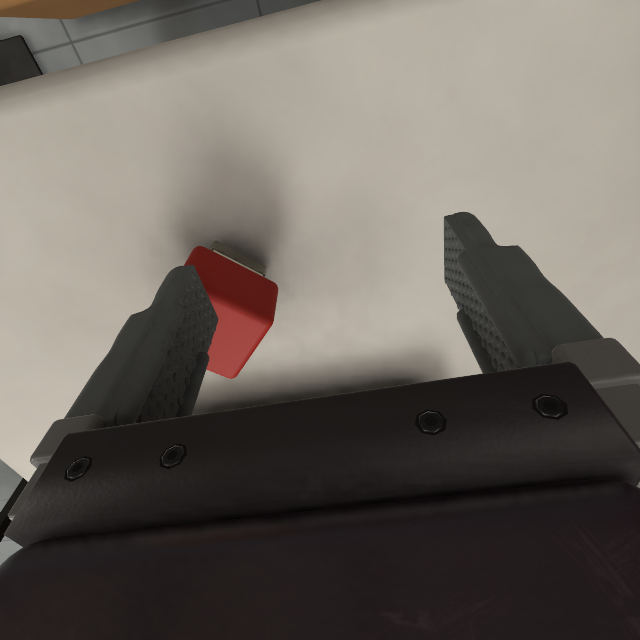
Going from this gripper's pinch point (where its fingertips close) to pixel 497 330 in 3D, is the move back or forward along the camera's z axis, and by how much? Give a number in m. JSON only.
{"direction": "back", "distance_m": 0.060}

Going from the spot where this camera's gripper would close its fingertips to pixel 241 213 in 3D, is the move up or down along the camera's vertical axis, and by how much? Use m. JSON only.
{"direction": "up", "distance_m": 0.048}

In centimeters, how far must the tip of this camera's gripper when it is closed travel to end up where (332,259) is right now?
11.4

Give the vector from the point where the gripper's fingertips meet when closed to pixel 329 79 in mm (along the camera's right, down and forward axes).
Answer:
(5, -106, 48)

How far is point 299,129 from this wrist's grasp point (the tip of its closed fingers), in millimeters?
107

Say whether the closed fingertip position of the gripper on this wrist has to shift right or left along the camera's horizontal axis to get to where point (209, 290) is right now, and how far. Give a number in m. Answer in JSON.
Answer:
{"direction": "left", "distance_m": 0.058}

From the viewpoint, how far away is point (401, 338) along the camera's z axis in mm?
306

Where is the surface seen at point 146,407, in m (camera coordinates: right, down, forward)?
(-0.047, 0.024, 0.104)

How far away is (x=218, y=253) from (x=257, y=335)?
0.218 feet

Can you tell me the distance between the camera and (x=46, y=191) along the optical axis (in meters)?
0.234

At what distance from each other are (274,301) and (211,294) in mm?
39

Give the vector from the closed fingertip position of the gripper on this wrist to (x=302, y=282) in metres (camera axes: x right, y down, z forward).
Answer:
(-0.013, -0.008, 0.122)

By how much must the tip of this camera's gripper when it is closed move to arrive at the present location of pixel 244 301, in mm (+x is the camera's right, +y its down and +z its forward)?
(-41, 9, 55)

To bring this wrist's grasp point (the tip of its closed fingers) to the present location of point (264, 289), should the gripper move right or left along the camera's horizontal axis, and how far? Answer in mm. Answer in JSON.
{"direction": "left", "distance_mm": 33}

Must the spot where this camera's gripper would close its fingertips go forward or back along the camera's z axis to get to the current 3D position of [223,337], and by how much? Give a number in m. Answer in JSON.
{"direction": "forward", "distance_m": 0.063}

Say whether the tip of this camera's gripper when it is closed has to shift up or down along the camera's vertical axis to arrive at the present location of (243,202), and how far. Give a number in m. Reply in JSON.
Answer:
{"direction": "up", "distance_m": 0.054}

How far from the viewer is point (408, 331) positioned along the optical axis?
30.2cm

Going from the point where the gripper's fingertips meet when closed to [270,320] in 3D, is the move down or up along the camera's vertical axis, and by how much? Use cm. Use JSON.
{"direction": "down", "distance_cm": 1.9}

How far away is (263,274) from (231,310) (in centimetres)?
5.8

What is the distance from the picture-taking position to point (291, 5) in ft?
3.037
